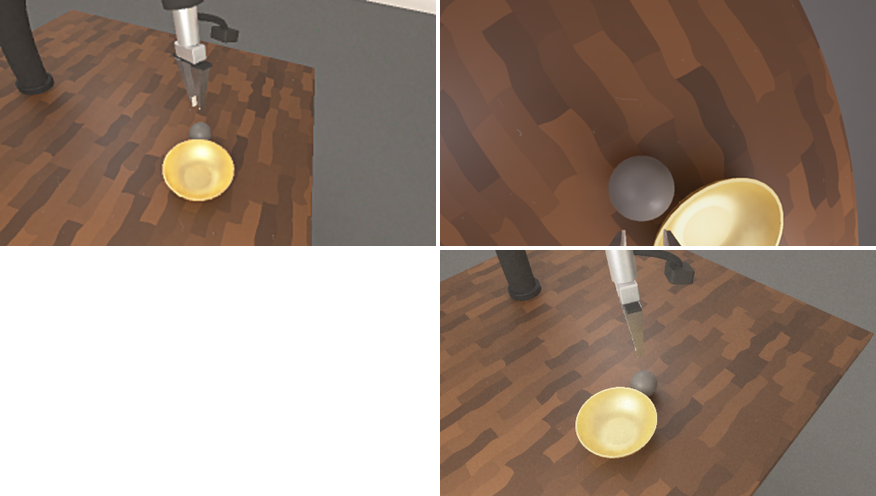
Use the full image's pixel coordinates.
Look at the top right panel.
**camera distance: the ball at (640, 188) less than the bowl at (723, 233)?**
yes

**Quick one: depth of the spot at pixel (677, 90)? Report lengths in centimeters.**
24.5 centimeters

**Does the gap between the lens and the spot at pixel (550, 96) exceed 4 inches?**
yes

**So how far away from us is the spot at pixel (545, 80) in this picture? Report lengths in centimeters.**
21.2 centimeters

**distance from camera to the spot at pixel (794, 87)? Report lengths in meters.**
0.283 meters

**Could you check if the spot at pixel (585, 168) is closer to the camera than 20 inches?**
yes

